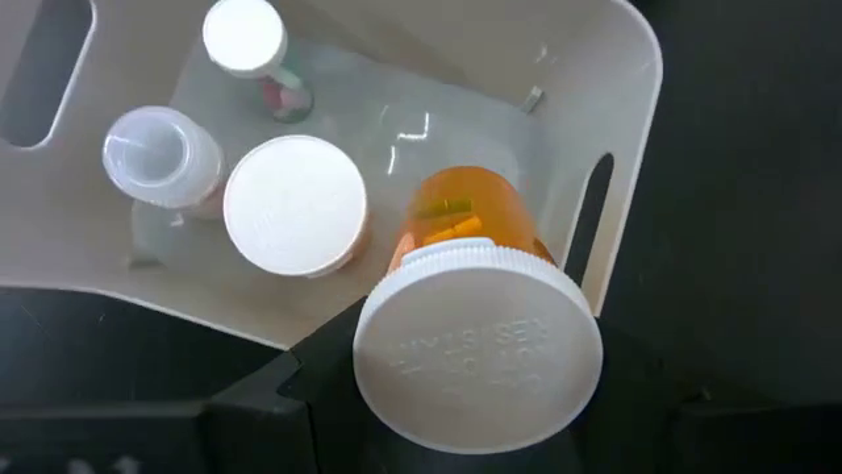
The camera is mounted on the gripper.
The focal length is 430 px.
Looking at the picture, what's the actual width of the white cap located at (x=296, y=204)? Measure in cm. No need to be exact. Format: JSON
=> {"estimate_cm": 4}
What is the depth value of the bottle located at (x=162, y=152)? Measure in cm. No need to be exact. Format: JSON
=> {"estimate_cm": 14}
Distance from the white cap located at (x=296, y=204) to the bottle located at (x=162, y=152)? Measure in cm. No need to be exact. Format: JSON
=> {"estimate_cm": 5}
